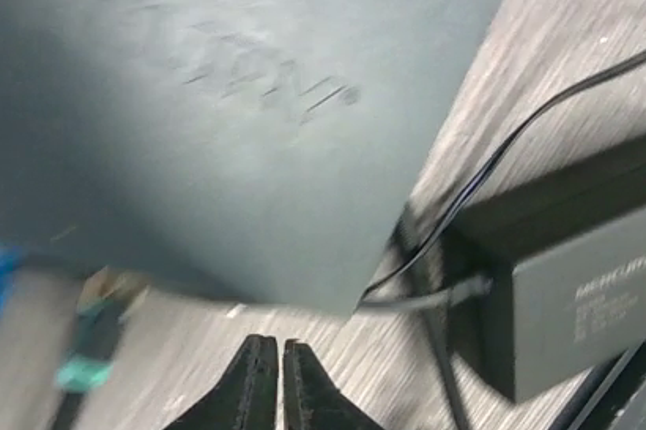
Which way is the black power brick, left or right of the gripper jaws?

right

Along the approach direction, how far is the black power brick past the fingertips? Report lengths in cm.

4.2

